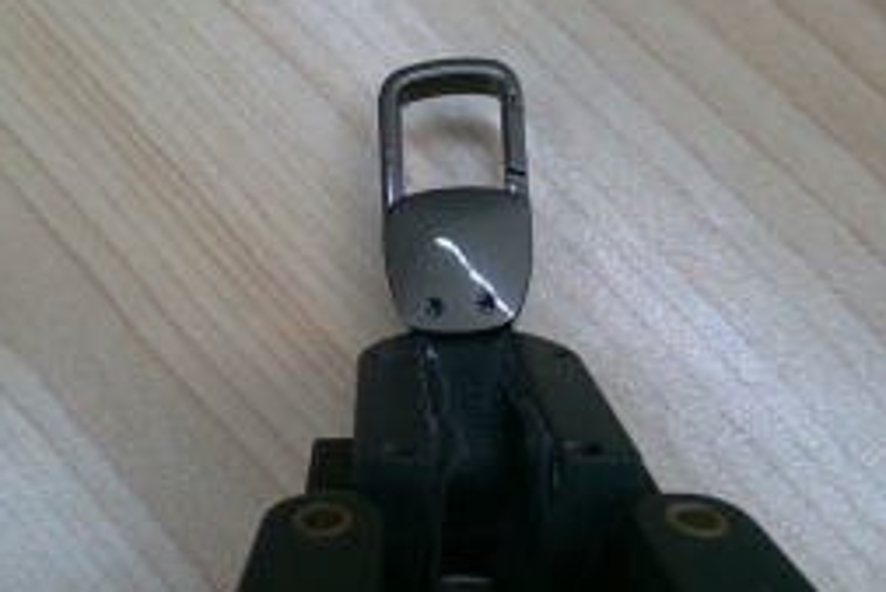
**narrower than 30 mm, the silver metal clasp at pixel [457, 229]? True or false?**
True.

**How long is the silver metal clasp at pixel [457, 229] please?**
Roughly 0.034 m.

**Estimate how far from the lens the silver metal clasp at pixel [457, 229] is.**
Roughly 0.092 m.

